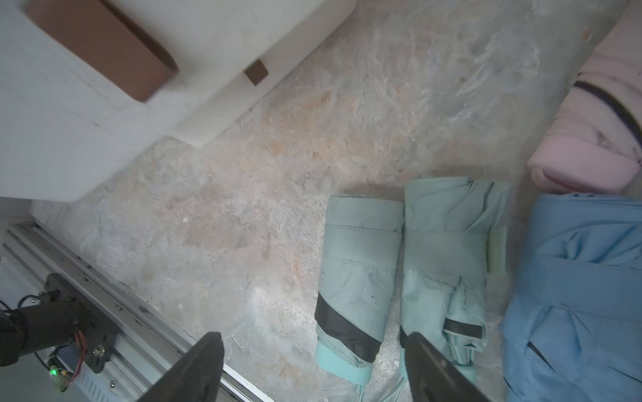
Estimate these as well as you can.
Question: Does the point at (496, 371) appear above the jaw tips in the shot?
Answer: no

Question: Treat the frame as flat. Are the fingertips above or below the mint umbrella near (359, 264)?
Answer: below

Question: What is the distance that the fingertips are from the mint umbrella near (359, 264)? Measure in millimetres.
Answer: 118

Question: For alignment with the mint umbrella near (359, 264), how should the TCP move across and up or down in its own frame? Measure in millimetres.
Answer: 42 to the right, 44 down

